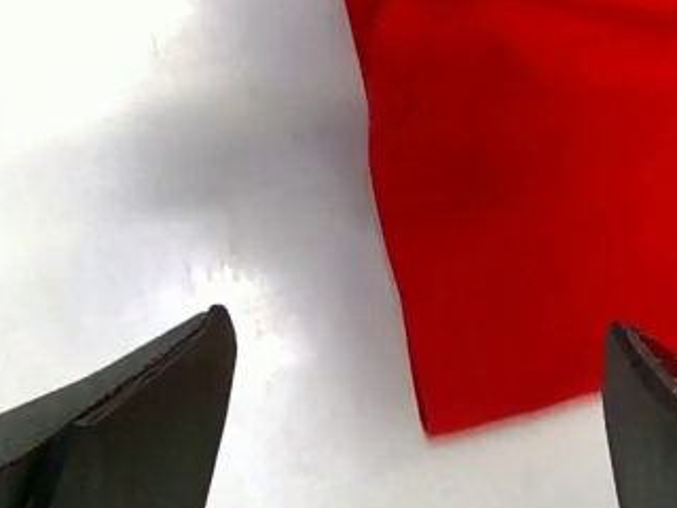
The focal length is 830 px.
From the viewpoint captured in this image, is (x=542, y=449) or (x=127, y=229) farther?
(x=542, y=449)

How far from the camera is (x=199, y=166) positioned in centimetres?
22.4

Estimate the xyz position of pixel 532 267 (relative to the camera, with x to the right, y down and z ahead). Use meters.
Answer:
(0.055, 0.004, 0.230)

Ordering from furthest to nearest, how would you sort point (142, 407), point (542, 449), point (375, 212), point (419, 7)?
point (542, 449) > point (375, 212) > point (419, 7) > point (142, 407)

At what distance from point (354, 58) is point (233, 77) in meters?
0.03

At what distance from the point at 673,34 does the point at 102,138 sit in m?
0.15

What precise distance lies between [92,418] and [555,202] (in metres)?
0.16

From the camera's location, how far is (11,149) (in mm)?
219

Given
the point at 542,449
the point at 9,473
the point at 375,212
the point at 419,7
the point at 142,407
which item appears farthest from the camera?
the point at 542,449

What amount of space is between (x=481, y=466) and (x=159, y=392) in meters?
0.16

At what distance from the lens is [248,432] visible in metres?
0.25

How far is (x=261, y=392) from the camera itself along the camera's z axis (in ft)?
0.80

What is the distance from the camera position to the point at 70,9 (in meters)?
0.21

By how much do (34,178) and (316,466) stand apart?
11.3 cm

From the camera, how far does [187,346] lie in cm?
13.0

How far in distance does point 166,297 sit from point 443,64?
0.320 ft

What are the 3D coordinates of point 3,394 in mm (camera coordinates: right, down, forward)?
(-90, 38, 237)

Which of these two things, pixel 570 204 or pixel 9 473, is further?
pixel 570 204

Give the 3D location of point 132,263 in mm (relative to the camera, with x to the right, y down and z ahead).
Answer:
(-54, 2, 230)

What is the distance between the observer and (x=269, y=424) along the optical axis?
246 mm

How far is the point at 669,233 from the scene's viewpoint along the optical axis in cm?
23.0

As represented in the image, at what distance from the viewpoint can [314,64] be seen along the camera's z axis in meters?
0.22
